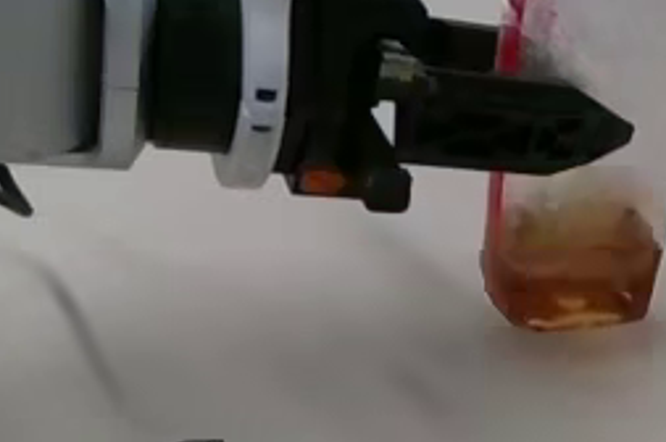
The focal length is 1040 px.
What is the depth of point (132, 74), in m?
0.269
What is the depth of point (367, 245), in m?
0.403
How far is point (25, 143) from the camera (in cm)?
26.9
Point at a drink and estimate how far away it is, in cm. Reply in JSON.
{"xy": [569, 285], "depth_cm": 35.8}
